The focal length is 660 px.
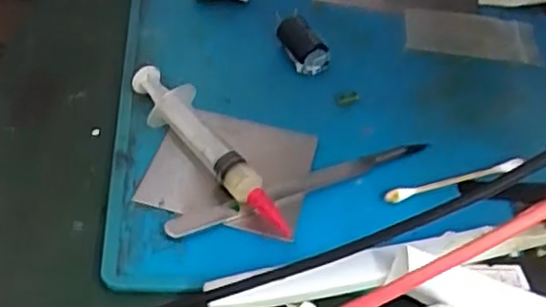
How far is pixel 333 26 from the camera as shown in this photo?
0.369m

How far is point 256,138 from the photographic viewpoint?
307 millimetres

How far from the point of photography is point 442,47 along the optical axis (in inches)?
14.70

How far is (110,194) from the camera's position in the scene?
0.272m

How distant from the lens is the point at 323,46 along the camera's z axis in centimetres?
33.7

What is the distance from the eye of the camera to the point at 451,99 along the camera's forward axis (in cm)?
34.5

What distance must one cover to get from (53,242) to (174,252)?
0.159ft

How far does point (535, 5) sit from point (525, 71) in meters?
0.077

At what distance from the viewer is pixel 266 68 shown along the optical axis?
346 mm

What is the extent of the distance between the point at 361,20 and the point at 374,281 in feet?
0.623

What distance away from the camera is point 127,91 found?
0.314 metres

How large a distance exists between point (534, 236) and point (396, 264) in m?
0.060

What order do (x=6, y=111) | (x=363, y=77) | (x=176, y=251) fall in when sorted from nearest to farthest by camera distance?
(x=176, y=251)
(x=6, y=111)
(x=363, y=77)

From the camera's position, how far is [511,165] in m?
0.308

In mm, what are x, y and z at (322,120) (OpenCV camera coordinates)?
(24, -16, 324)

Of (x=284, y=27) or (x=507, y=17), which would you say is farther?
(x=507, y=17)

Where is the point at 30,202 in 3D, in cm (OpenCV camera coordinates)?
(-10.1, 2.0, 26.8)

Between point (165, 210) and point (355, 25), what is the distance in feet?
0.567

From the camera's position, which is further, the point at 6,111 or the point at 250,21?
the point at 250,21

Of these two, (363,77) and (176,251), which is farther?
(363,77)

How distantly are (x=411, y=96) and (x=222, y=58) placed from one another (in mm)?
99

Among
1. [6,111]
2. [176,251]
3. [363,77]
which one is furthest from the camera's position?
[363,77]

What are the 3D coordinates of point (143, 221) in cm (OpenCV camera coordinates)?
(-5.2, 2.7, 26.0)
